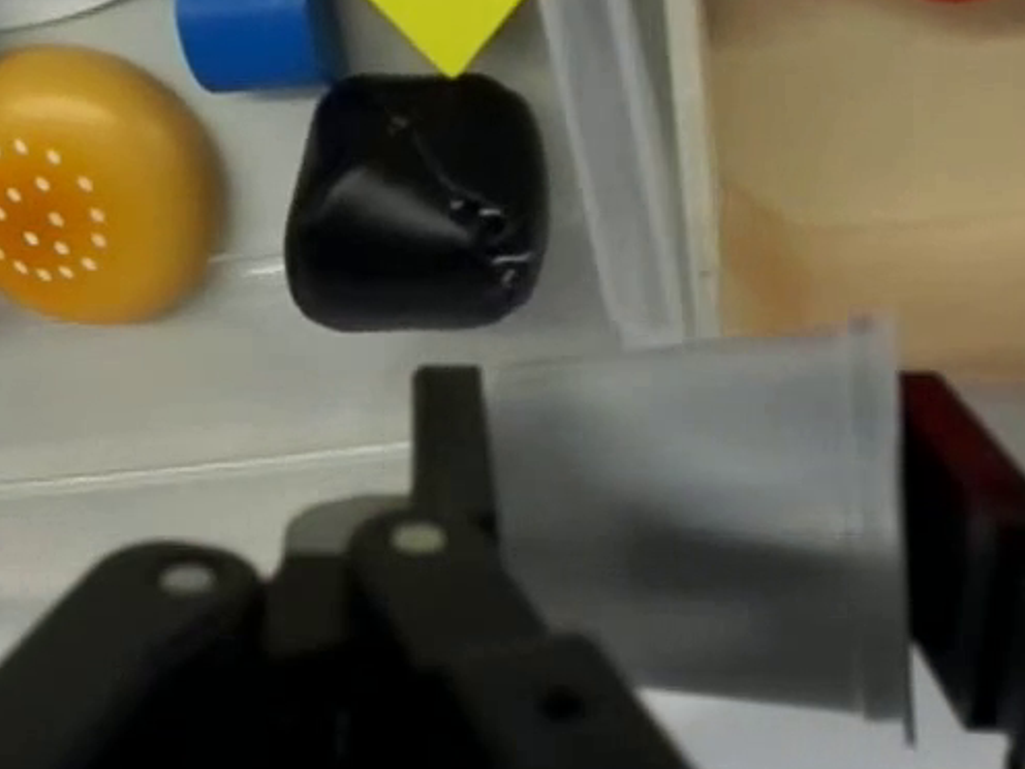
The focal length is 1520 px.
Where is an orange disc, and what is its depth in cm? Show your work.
Pixel: (77, 166)
Endpoints: (68, 319), (87, 50)
Size in pixels = sqrt((87 - 68)**2 + (319 - 50)**2) = 270 px
Actual size ~ 6.5 cm
Depth = focal length * actual size / size in pixels = 1520 * 6.5 / 270 = 36.6 cm
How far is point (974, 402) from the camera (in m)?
0.354
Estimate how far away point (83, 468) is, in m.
0.424
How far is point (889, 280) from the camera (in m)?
0.325
